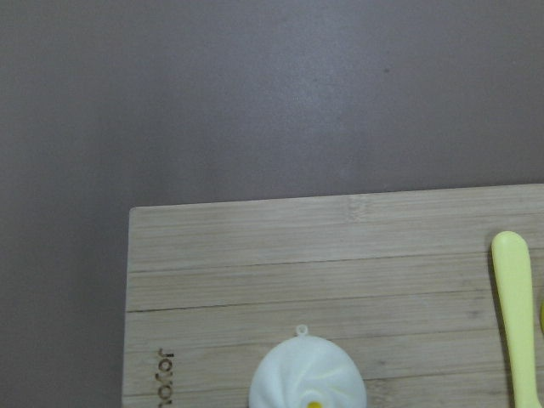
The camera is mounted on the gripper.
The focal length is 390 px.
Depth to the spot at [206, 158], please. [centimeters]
about 27.4 cm
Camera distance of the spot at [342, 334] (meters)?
about 0.228 m
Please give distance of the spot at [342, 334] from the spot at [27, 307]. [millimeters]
about 193 mm
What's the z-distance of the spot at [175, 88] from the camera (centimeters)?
about 28.8 cm
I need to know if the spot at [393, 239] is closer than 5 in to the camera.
no
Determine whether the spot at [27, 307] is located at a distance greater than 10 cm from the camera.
yes
